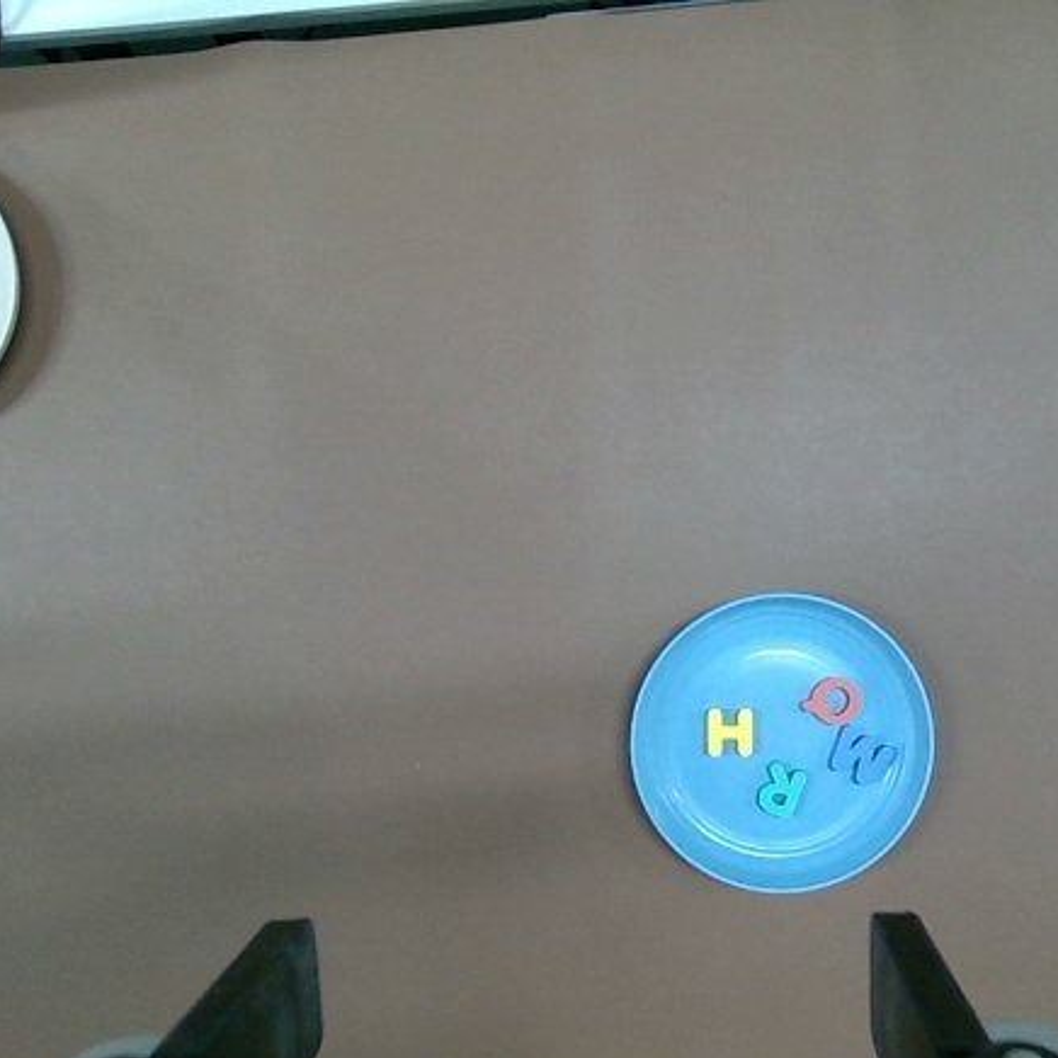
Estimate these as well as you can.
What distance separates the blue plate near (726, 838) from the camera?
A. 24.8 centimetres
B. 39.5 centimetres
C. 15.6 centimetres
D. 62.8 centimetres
D
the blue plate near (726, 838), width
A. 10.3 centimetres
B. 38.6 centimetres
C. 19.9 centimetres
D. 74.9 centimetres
C
